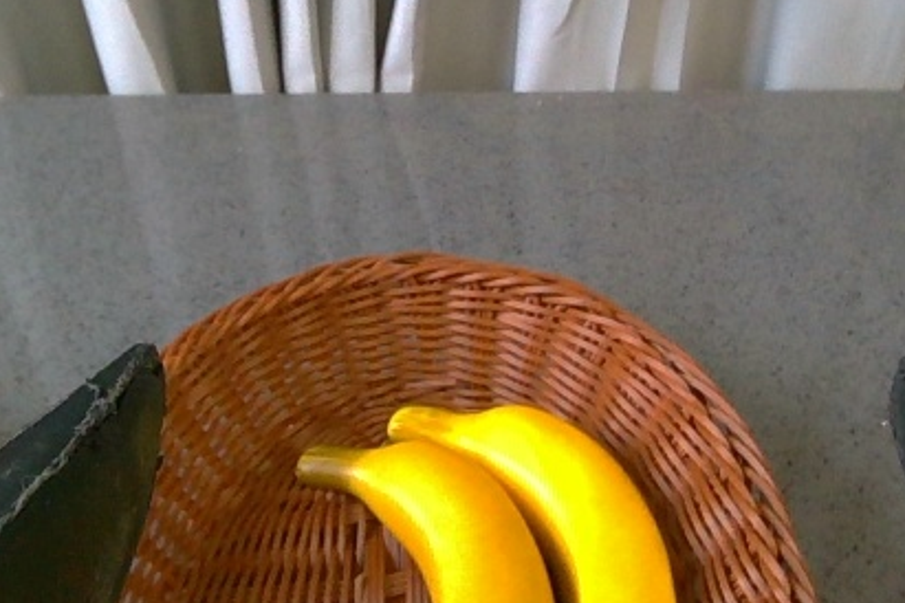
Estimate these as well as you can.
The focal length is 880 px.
Tell me whether the jaws would still fall short of the wicker basket seen at column 267, row 584 once pushed 30 cm along their axis.
Options: No | Yes
Answer: No
Up or down relative to the camera picture to get the arm pointing at the wicker basket seen at column 267, row 584?
Options: up | down
Answer: down
so is the wicker basket seen at column 267, row 584 left of the tool tip or what
Options: Yes | No
Answer: Yes
